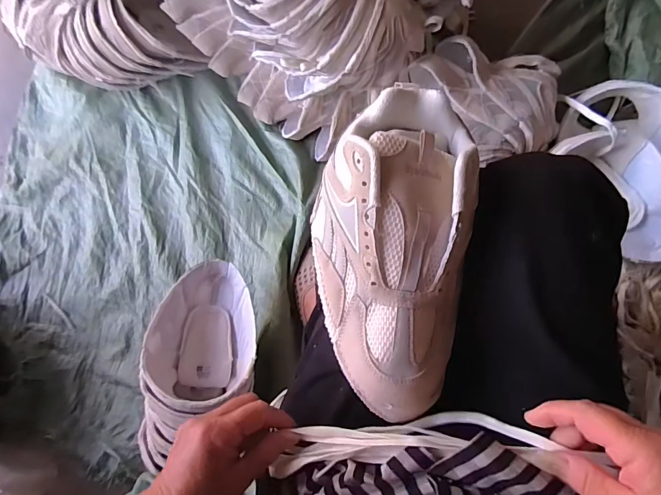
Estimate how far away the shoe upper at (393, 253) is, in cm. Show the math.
Edge pixels: (427, 88), (374, 414)
Real size: about 25.8 cm
Size in pixels = sqrt((427 - 374)^2 + (414 - 88)^2) = 330 px
Focal length: about 410 px
Distance from the camera = focal length * real size / size in pixels = 410 * 25.8 / 330 = 32.1 cm
